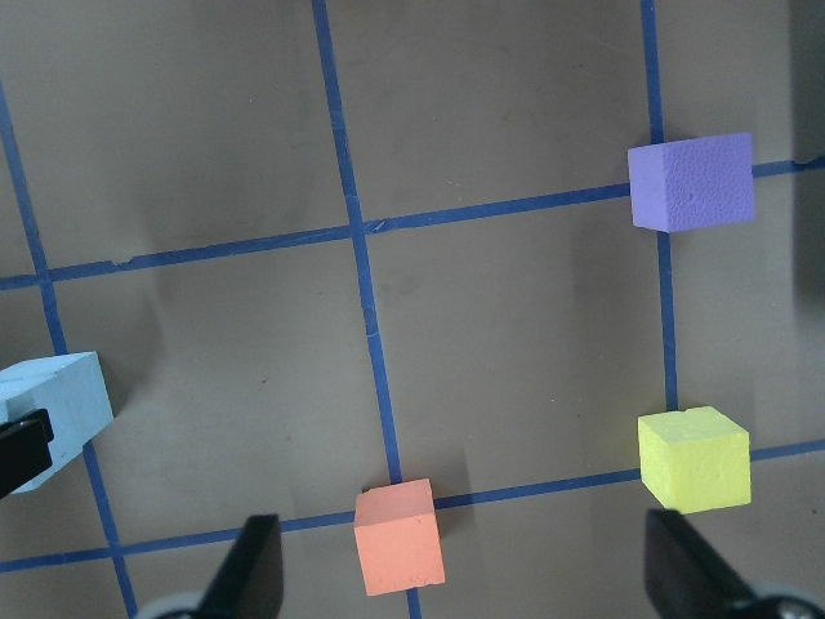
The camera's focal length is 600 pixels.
Q1. Determine if the orange cube @ (401, 534) sits right or left of the purple cube @ (692, 181) in the picture.
A1. left

Q2. With the purple cube @ (692, 181) as the fixed target, is the yellow cube @ (695, 457) moved down or up in the image?
A2. up

Q3. Do you think the orange cube @ (401, 534) is too wide for the gripper fingers if they open to 4 centimeters? (yes/no)
A3. Yes

Q4. Seen from the wrist camera, is moving the orange cube @ (401, 534) toward the yellow cube @ (695, 457) a move to the right or to the left?
A4. right

Q5. If someone slid the orange cube @ (401, 534) over to the purple cube @ (692, 181), would it travel up or down in the frame?
A5. up

